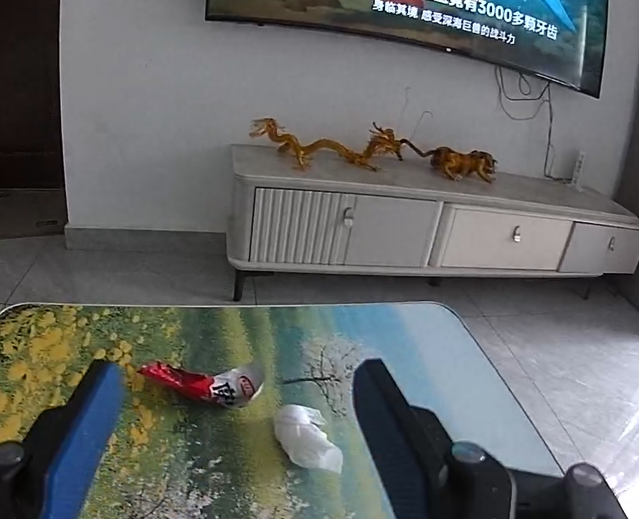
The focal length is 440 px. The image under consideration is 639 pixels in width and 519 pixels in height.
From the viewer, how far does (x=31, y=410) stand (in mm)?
317

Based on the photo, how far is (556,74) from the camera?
4.590 feet

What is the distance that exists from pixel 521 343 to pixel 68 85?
171.5 cm

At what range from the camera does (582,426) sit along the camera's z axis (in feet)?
3.359

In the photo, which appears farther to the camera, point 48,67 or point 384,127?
point 48,67

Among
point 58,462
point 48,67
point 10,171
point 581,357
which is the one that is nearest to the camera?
point 58,462

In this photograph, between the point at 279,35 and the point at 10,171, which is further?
the point at 10,171

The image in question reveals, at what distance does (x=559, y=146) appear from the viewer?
1639mm

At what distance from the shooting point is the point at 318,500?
1.013ft

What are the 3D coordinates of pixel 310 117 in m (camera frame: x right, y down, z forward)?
(-0.021, -0.451, 1.361)

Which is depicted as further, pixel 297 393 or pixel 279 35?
pixel 279 35

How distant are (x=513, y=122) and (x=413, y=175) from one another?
1.900 feet

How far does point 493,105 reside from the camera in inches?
59.06

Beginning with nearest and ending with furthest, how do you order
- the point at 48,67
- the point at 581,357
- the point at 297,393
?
the point at 297,393
the point at 581,357
the point at 48,67

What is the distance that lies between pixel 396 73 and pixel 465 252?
0.629 m

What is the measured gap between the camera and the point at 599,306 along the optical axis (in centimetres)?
167.2

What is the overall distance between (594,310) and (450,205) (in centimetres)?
92.9

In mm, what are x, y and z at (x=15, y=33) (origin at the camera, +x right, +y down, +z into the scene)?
(-1351, -1062, 1471)

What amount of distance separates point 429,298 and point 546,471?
117.8cm

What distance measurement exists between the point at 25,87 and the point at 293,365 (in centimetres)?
198.1

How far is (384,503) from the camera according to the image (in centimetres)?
31.2

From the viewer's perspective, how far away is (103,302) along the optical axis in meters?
1.194

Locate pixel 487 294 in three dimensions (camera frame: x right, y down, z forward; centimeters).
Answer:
(64.7, 13.2, 160.2)
